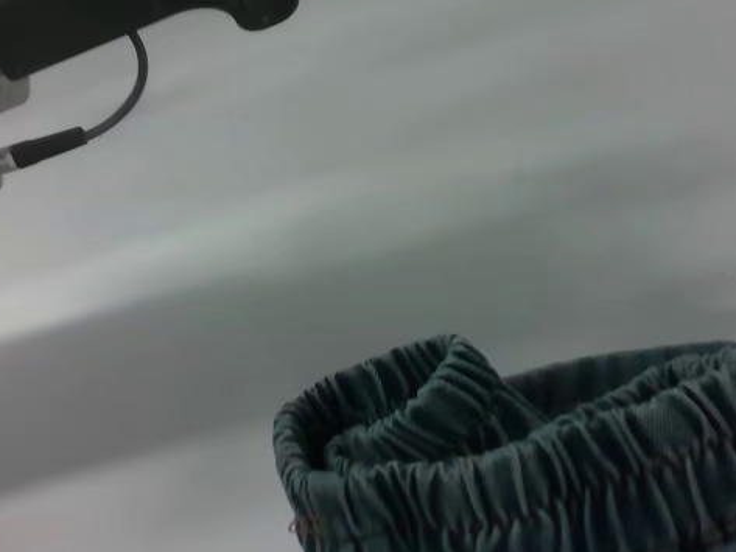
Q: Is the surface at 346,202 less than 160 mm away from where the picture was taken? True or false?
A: false
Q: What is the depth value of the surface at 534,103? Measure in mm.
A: around 405 mm
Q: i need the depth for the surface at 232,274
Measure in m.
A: around 0.383 m
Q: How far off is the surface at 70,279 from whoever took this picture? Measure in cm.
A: around 38.9 cm
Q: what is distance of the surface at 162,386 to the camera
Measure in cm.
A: around 36.5 cm
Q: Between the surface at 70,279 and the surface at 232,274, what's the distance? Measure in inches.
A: around 2.7 in
